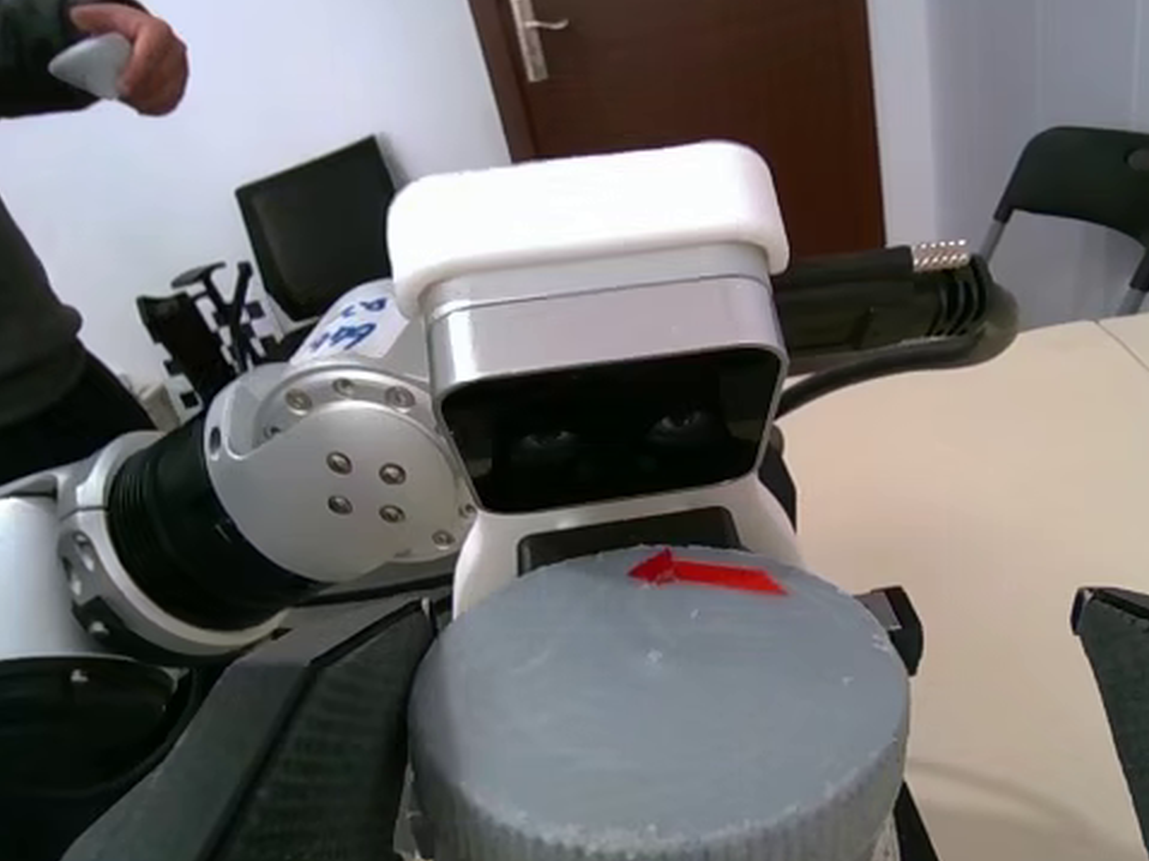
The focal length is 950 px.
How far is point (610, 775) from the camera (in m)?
0.074
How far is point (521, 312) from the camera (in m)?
0.102
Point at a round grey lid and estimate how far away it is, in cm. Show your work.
Position in the image: (660, 737)
Opposite edges: (413, 736), (905, 736)
Span in pixels = 905 − 413 = 492 px
Real span ≈ 4.3 cm
Depth = focal length × real span ÷ span in pixels = 950 × 4.3 ÷ 492 = 8.3 cm
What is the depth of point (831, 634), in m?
0.091
